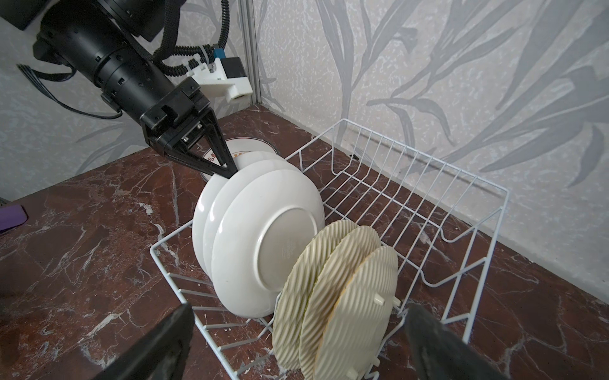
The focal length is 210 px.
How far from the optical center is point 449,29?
1.224 ft

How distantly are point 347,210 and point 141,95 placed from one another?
39.2cm

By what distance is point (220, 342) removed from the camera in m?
0.306

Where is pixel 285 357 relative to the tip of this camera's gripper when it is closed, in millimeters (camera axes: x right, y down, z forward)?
(-13, 112, 129)

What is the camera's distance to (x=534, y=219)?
1.352 ft

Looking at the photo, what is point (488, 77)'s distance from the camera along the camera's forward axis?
0.367 metres

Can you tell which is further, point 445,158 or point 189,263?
point 445,158

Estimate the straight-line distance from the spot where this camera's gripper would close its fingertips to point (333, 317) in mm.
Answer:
109

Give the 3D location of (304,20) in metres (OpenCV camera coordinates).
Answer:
(0.019, -0.415, 0.557)

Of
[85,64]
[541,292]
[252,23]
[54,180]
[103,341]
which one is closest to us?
[85,64]

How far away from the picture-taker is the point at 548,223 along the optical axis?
40.1cm

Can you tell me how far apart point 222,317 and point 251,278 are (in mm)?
126

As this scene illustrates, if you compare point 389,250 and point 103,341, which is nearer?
point 389,250

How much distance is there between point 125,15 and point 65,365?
0.411 metres

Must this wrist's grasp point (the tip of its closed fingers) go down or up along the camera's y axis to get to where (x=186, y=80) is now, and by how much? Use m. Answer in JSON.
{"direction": "up", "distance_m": 0.155}

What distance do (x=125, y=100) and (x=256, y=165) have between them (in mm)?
145

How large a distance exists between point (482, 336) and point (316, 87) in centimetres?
62.2

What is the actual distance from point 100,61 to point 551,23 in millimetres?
557

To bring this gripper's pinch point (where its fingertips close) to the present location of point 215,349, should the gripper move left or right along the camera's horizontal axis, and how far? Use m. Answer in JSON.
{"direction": "left", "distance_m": 0.080}

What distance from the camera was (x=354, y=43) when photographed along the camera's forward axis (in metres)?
0.498

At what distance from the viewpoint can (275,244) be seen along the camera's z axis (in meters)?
0.269

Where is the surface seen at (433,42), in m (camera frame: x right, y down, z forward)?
(0.252, -0.259, 0.397)

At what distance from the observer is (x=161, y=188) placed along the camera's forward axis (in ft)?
1.651

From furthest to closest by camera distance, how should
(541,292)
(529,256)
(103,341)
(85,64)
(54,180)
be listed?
(54,180) > (529,256) > (541,292) > (103,341) > (85,64)

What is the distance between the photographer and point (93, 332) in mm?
312

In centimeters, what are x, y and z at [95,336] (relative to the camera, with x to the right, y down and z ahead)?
(-29.2, 19.6, 30.9)

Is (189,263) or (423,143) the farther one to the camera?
(423,143)
